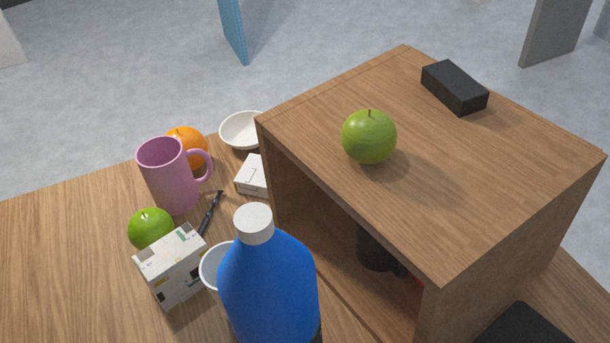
farther from viewpoint the bottle near 268,282 vs the mug near 171,176: the mug
the block near 454,88 depth from viewpoint: 0.558 m
the bottle near 268,282 / the block near 454,88 distance: 0.335 m
deeper object, the spot at pixel 413,214 vs the spot at pixel 502,68: the spot at pixel 502,68
point-to-point distance the spot at pixel 122,90–the mug near 171,176: 1.928 m
depth to the spot at pixel 237,220: 0.356 m
nearer the camera, the spot at pixel 523,186 or the spot at pixel 190,132: the spot at pixel 523,186
